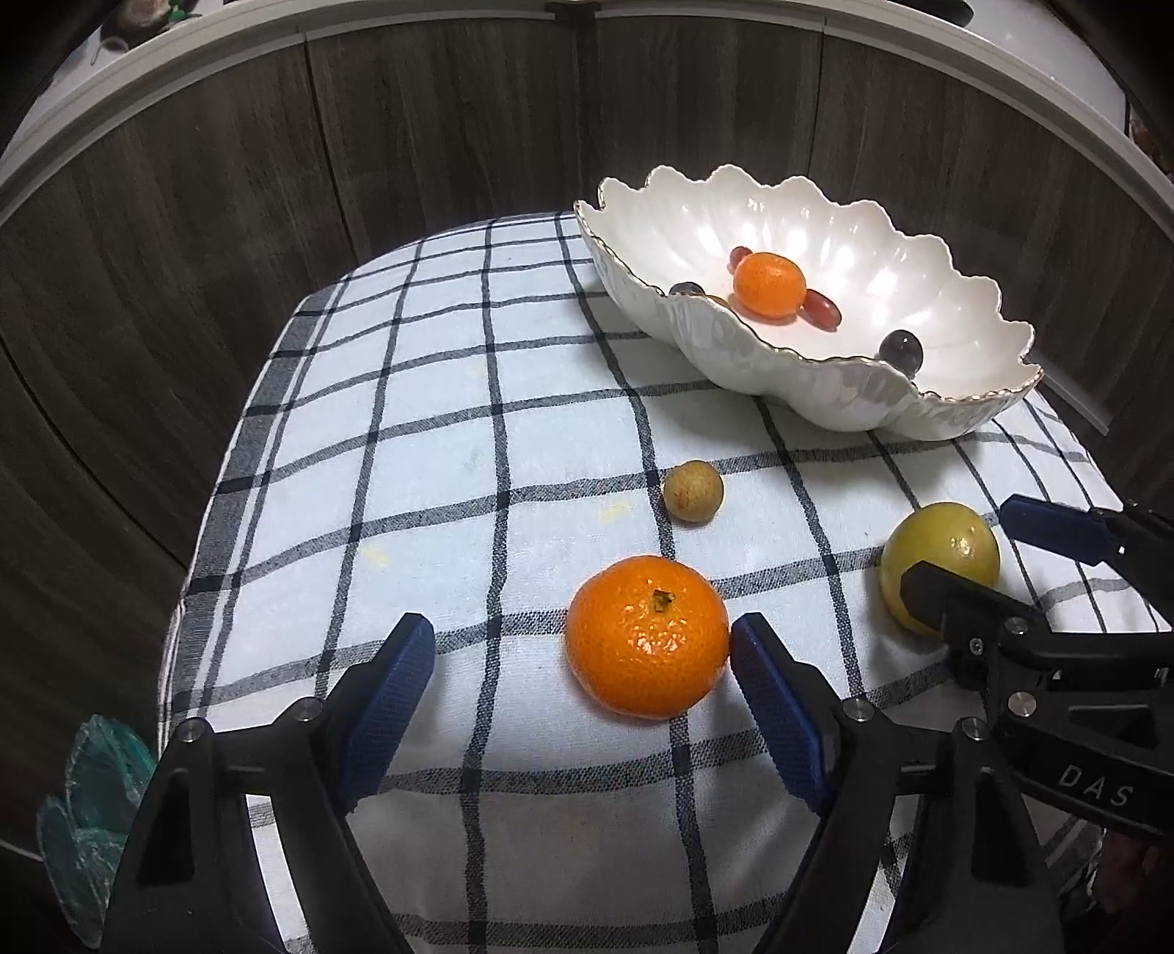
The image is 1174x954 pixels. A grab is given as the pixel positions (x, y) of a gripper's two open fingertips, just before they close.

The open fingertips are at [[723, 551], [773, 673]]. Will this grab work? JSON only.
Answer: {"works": false, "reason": "misses"}

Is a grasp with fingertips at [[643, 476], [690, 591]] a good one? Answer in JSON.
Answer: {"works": false, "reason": "slips"}

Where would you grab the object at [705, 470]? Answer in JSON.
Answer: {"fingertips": [[635, 484], [747, 516]]}

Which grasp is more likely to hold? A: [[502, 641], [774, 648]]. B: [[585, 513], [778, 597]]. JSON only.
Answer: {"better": "A", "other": "misses"}

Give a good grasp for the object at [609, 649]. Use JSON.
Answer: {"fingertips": [[534, 618], [745, 677]]}

